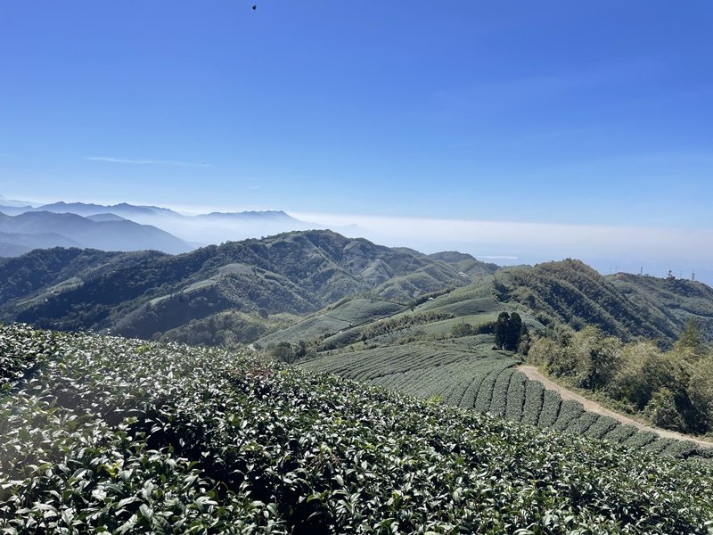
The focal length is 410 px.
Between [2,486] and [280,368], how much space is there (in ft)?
35.7

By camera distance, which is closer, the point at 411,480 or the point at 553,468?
the point at 411,480

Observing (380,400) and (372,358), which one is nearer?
(380,400)

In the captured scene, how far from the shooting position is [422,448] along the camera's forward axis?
9648 mm

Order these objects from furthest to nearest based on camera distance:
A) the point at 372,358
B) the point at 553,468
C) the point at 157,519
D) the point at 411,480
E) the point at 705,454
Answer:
the point at 372,358 → the point at 705,454 → the point at 553,468 → the point at 411,480 → the point at 157,519

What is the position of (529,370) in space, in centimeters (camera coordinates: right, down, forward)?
(2143, 1273, 5100)

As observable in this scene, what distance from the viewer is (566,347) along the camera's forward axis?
49.6 m

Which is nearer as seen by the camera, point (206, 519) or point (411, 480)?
point (206, 519)

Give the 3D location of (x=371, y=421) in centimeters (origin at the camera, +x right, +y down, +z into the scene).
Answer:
(40, 420, 1126)

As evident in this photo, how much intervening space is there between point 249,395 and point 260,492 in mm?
3978

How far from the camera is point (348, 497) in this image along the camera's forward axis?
617 centimetres

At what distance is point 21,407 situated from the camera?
21.5ft

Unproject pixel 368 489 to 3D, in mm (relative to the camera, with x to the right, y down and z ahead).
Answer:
(195, 3584, 6676)

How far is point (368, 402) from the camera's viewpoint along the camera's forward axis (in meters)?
13.4

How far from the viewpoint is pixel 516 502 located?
7.39 metres

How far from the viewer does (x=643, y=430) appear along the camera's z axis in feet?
99.8

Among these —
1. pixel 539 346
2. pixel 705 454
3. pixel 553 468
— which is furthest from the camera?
pixel 539 346

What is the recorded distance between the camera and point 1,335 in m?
10.2

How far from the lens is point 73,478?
15.9 feet

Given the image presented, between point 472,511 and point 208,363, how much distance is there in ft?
28.9

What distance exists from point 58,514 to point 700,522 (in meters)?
13.0

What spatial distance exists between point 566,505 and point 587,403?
34305 millimetres

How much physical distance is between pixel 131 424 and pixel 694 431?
40.2 meters
